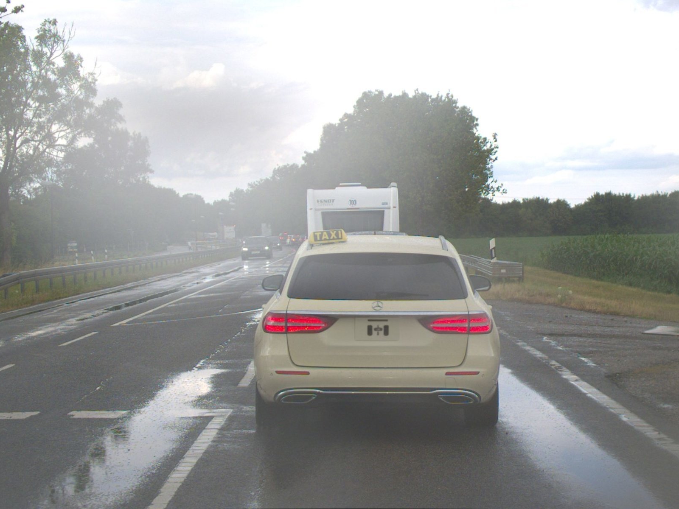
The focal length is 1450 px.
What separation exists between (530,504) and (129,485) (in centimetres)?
252

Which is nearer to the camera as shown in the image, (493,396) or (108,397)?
(493,396)

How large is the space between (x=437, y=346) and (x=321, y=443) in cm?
104

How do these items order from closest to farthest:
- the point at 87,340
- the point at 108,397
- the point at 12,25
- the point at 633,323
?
the point at 108,397, the point at 87,340, the point at 633,323, the point at 12,25

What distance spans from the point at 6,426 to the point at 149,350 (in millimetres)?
7152

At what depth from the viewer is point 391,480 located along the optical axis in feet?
30.5

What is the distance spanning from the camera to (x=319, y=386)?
10.0 m

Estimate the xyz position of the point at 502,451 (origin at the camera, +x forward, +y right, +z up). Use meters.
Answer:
(10.11, 1.14, -1.36)

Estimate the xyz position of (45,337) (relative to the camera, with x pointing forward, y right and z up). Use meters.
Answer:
(22.45, -4.53, -1.26)

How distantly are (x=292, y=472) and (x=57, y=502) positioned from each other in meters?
1.93

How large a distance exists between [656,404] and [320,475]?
4.83m

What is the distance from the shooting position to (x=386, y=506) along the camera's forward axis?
8.22 metres

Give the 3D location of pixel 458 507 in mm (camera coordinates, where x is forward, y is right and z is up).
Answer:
(8211, 669, -1423)

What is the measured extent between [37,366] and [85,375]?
1307 millimetres

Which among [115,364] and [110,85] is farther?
[110,85]

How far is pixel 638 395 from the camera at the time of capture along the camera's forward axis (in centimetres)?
1415

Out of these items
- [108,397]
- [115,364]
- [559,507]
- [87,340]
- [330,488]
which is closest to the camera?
[559,507]

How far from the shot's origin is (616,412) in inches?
484

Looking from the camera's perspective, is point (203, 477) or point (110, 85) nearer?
point (203, 477)

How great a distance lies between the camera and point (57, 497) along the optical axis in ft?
28.3

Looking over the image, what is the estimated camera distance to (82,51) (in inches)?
2297

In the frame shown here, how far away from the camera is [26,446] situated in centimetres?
1058

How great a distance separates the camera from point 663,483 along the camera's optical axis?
8941 millimetres
